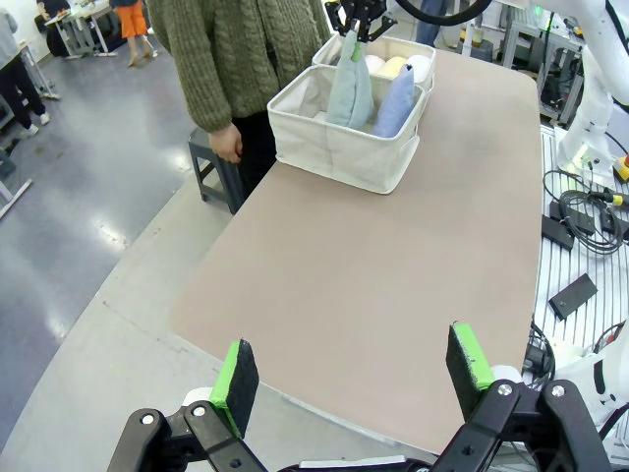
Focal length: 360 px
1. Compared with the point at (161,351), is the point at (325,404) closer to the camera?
Yes.
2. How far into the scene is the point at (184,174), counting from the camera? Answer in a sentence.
It's 2.11 m away.
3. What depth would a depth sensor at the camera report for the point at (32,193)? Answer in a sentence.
I'd say 2.19 m.
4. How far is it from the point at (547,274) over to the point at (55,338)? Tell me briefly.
Best guess: 2.13 m.
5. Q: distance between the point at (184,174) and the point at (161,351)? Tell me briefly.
Close to 1.14 m.
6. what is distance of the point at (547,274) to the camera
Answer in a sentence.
The point at (547,274) sits about 0.73 m away.
